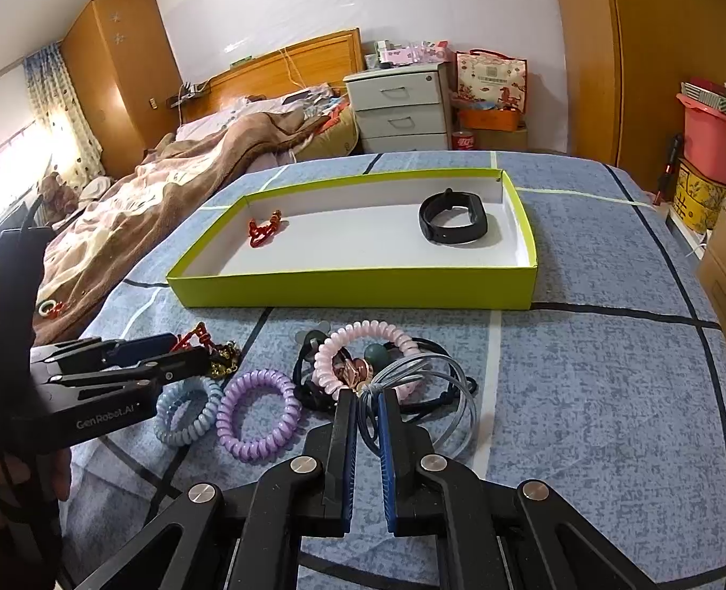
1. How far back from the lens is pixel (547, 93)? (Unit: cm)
126.2 cm
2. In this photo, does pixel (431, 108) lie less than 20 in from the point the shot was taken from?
no
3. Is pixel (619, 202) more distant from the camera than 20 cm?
yes
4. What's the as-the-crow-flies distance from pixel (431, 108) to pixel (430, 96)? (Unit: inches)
2.2 in
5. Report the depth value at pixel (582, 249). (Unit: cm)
21.3 cm
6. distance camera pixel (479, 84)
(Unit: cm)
125.7 cm
